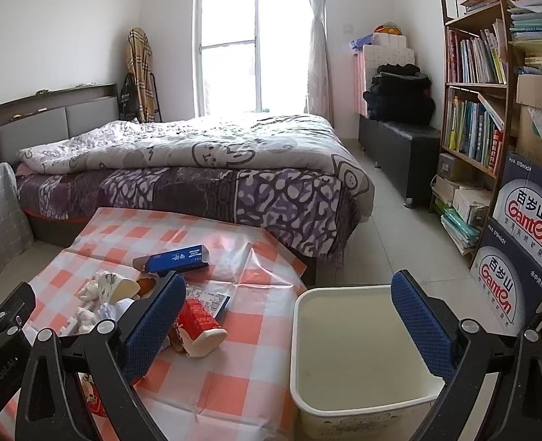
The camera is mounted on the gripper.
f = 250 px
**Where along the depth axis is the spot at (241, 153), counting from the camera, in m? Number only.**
0.723

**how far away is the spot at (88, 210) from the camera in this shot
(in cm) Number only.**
76.8

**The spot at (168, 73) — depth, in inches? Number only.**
95.0

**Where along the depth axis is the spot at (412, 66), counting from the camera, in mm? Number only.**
1458

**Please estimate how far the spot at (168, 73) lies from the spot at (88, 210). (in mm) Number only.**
2388

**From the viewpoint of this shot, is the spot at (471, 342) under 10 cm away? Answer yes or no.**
Yes.

